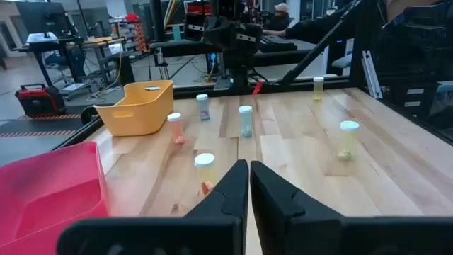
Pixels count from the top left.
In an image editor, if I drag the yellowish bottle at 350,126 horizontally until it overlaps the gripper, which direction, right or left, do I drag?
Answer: left
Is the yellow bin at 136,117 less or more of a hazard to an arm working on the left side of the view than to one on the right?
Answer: more
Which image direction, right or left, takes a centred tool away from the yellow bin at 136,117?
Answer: right
